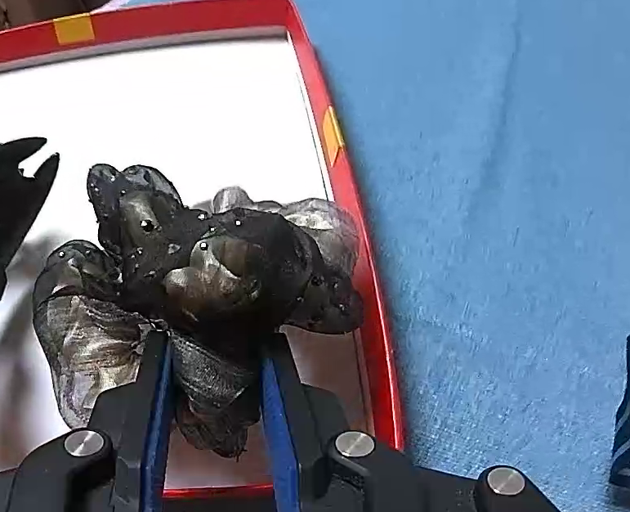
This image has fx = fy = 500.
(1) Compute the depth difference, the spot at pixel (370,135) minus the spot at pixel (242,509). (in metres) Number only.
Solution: 0.102
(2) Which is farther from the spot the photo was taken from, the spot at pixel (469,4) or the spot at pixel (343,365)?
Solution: spot at pixel (469,4)
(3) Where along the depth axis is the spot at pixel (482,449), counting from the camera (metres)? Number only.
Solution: 0.155
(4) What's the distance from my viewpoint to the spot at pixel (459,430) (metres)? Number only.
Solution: 0.160
